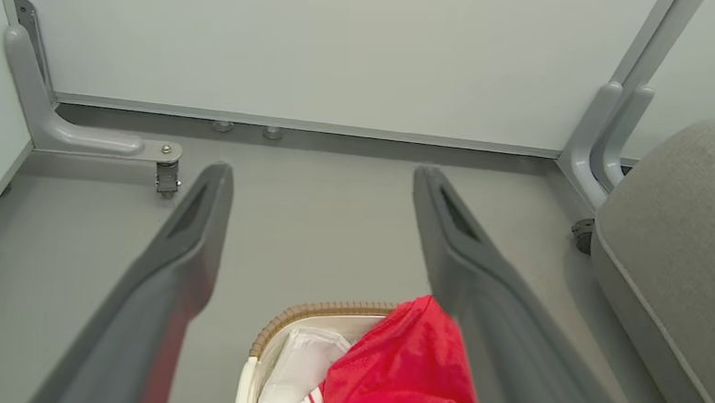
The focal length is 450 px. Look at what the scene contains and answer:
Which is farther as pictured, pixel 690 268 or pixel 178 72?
pixel 178 72

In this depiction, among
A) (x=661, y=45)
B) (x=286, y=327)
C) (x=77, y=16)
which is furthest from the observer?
(x=661, y=45)

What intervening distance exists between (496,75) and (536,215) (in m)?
0.289

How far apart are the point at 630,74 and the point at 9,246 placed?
1088 millimetres

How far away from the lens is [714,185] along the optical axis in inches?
22.03

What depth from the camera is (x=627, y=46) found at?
81.7 cm

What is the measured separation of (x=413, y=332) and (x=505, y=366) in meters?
0.429

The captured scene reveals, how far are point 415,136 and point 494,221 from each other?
219mm

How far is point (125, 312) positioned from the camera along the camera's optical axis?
72mm

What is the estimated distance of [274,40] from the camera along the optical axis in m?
0.745

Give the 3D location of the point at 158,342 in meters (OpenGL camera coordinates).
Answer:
(-0.033, -0.023, -0.072)

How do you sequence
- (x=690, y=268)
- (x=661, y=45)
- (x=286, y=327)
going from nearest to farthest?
(x=286, y=327), (x=690, y=268), (x=661, y=45)

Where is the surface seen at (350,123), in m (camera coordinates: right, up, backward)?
(-0.013, 0.150, -0.873)

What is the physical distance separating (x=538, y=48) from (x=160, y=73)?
0.662m

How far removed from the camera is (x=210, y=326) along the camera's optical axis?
0.600m

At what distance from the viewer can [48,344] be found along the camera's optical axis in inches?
20.80

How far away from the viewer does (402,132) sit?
895 millimetres

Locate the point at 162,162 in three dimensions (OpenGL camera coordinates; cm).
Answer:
(-32.3, 6.5, -72.4)

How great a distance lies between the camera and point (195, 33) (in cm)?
72.2

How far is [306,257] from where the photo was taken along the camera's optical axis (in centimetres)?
72.3

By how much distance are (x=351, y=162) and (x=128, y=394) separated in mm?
871

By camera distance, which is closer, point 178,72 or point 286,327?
point 286,327
